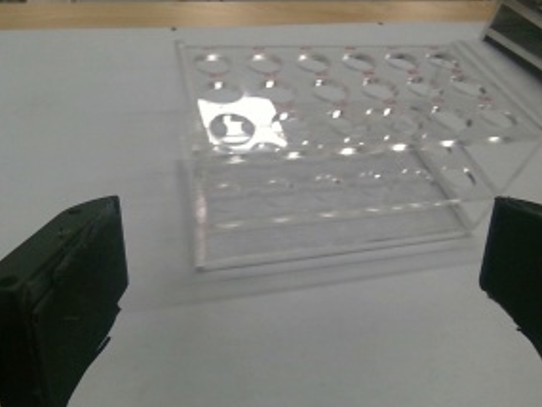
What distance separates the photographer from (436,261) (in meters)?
0.216

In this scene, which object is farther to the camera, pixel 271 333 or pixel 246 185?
pixel 246 185

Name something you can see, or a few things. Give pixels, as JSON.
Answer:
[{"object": "clear rack", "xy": [352, 160]}]

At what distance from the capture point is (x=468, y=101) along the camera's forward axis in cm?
17.0

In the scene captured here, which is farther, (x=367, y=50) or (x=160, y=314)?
(x=367, y=50)

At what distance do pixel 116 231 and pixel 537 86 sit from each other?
1.284 ft

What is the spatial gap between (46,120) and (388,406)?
245 mm

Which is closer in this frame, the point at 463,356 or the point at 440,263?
the point at 463,356

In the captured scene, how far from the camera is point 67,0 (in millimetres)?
1874

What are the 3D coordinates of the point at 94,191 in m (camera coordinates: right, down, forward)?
(-0.095, -0.007, 0.220)

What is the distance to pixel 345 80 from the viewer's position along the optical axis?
0.627 feet

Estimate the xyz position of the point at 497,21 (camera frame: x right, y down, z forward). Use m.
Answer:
(0.211, -0.170, 0.391)

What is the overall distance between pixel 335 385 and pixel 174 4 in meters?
0.407

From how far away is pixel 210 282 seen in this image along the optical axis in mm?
191

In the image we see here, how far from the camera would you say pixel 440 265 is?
21.5cm

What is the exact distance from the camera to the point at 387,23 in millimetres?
408

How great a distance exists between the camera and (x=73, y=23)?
379mm

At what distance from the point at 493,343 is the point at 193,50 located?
0.192m
